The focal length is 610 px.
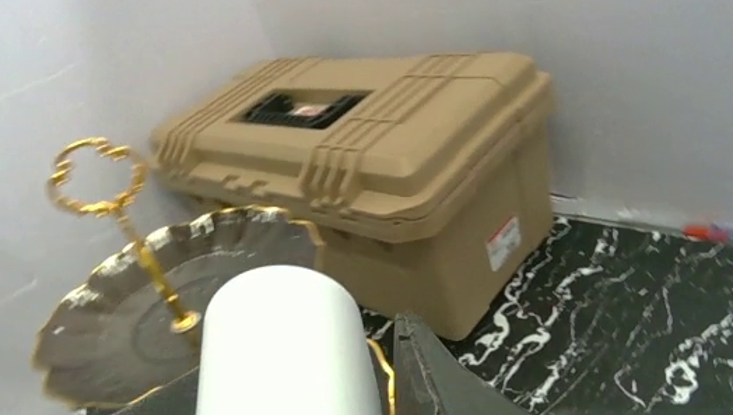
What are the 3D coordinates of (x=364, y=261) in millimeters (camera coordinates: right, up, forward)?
(-2, -54, 596)

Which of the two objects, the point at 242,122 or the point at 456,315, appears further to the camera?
the point at 242,122

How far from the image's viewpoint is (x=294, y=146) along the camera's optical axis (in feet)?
1.858

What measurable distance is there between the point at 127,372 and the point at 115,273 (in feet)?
0.306

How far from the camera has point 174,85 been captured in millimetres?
798

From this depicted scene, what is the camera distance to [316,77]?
703mm

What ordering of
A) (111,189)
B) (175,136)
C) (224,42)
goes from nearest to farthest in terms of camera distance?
1. (175,136)
2. (111,189)
3. (224,42)

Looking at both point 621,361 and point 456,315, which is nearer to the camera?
point 621,361

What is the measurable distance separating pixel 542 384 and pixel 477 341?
8.3 centimetres

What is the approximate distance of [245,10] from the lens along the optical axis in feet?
2.830

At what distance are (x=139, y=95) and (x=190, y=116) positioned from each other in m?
0.084

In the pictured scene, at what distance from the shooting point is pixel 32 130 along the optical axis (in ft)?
2.234

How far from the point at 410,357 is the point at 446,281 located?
1.422 ft

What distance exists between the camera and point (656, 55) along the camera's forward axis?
575 millimetres

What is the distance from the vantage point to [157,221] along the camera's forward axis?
80.1 centimetres

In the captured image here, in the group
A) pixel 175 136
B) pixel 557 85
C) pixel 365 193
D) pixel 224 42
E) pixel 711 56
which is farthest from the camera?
pixel 224 42

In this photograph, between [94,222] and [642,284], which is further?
[94,222]

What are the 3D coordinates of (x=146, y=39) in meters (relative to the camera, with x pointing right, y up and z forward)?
(-0.272, 0.206, 0.765)

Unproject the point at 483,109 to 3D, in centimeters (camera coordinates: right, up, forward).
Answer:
(10.1, 8.4, 53.2)

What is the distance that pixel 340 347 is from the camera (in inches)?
4.00

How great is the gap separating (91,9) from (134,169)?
0.628 feet

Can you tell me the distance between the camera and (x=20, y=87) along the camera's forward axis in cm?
66.8

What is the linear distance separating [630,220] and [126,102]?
608 millimetres
